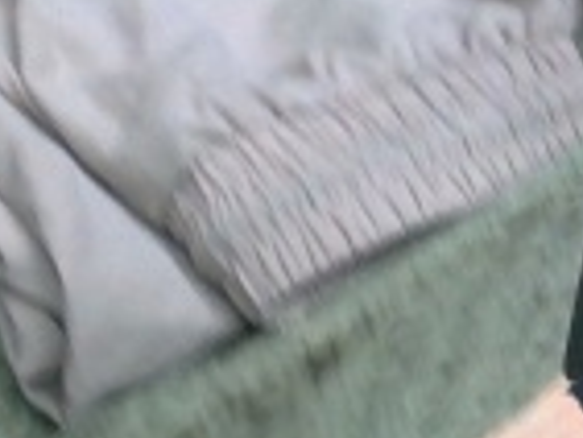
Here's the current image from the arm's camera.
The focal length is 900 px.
Q1. Distance of pixel 130,10 relative to pixel 59,200? Use metres.
A1. About 0.101 metres.

Q2. Distance of pixel 353,415 relative to pixel 489,349? Use metres.
A2. About 0.053 metres.

Q3. Distance of pixel 394,163 relative to pixel 225,92? Use metres.
A3. About 0.056 metres.

Q4. please estimate depth for pixel 130,10
Use metres.
A4. Looks like 0.314 metres.

Q5. Where along the depth axis is pixel 489,349, counting from the camera? Use metres.
A5. That's 0.210 metres.

